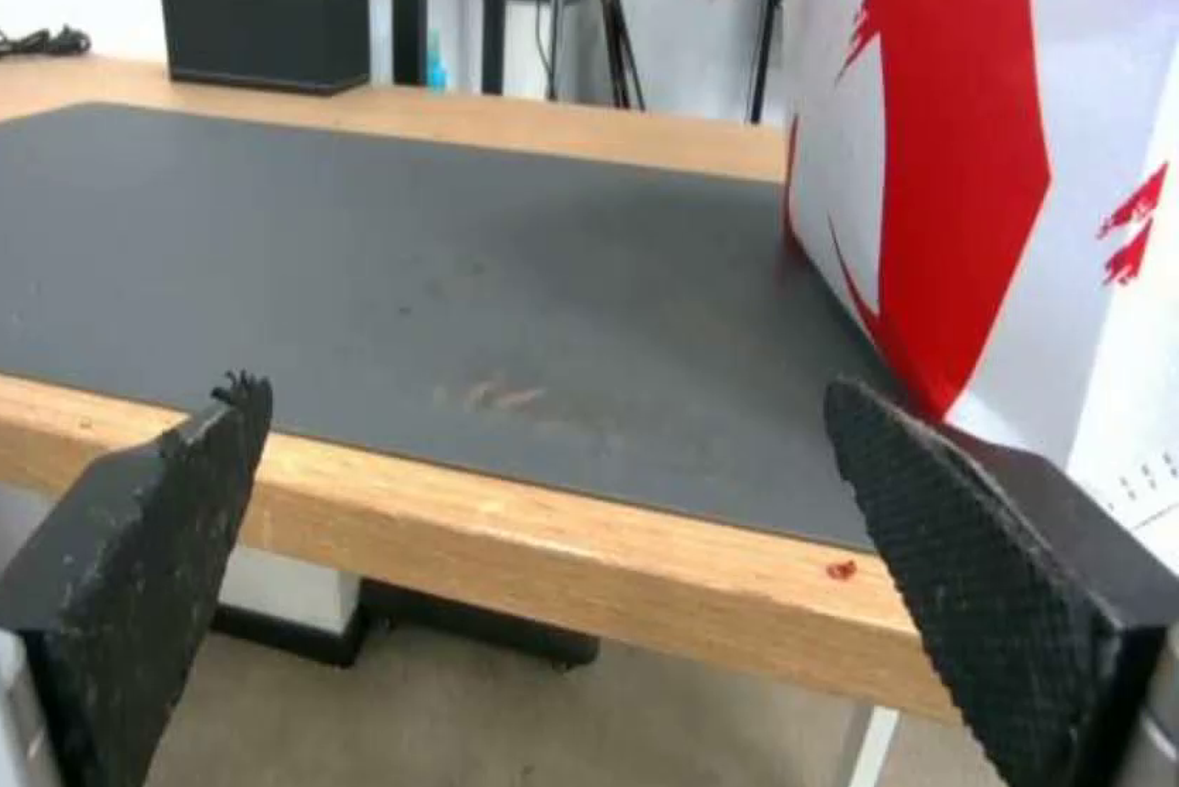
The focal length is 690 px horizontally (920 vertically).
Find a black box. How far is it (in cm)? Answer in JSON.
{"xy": [244, 24], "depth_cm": 75.6}
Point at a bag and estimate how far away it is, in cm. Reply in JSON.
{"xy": [983, 60], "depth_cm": 22.6}
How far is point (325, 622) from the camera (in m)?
1.205
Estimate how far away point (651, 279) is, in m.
0.378
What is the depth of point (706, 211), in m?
0.483
